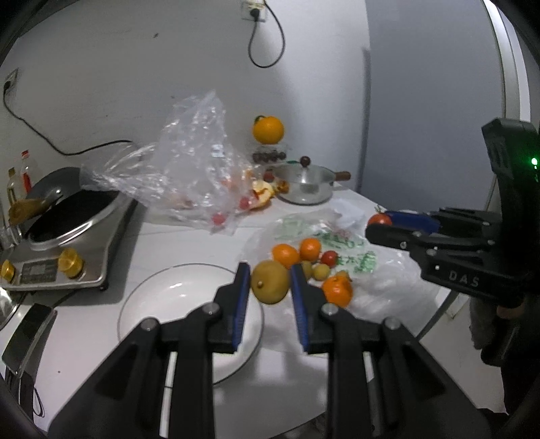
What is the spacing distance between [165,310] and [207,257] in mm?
126

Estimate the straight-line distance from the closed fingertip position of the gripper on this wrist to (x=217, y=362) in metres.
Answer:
0.13

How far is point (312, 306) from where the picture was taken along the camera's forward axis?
0.08 m

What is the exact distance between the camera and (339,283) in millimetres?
233

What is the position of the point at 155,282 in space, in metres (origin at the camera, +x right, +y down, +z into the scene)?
(-0.154, 0.088, 0.242)

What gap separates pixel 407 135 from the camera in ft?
1.63

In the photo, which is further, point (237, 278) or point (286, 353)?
point (286, 353)

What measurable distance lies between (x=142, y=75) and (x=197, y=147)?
1.294 feet

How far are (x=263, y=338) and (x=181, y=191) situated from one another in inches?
12.27

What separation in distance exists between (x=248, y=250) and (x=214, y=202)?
152 millimetres

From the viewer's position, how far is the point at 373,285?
0.875 ft

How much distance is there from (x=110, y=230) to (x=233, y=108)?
0.53 metres

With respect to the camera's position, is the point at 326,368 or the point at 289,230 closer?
the point at 326,368

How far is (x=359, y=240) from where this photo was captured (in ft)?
1.18

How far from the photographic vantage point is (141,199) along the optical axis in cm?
37.8

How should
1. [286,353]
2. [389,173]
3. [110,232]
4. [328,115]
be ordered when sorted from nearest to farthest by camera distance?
[286,353] < [110,232] < [389,173] < [328,115]

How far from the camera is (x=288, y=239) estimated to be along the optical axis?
32.8 cm

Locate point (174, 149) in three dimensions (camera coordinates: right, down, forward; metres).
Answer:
(-0.168, -0.123, 0.327)

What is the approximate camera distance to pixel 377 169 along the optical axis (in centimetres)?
64.5

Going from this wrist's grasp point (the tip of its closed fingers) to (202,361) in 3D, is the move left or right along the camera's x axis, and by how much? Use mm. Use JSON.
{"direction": "left", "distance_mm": 20}

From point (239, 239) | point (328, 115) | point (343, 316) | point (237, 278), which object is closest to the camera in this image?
point (343, 316)

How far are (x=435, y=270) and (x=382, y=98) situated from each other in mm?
673

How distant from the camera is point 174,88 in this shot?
19.60 inches

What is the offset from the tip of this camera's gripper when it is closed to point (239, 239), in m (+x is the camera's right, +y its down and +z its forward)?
(-0.054, 0.005, 0.253)

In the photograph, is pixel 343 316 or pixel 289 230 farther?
pixel 289 230

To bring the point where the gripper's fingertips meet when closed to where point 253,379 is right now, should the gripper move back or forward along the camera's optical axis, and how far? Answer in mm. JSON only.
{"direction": "forward", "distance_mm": 31}

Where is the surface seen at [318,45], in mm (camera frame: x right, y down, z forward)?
(202, -693, 595)
